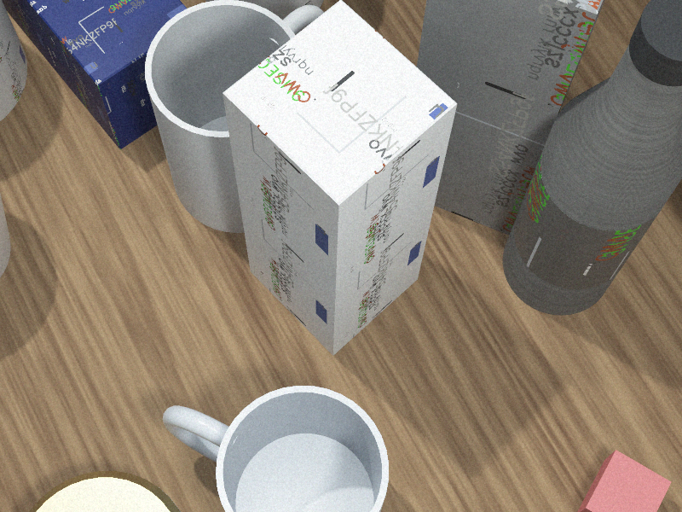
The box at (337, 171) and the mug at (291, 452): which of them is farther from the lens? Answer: It's the mug.
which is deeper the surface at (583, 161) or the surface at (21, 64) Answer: The surface at (21, 64) sits farther back.
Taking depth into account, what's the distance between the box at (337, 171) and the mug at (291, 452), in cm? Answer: Just about 20.0 cm.
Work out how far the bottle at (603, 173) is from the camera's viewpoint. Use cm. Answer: The depth is 46.8 cm.
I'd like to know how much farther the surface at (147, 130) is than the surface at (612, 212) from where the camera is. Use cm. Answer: Around 16.0 cm, I think.
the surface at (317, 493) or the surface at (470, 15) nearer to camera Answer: That would be the surface at (470, 15).
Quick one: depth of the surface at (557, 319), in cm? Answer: 60.6 cm or so.
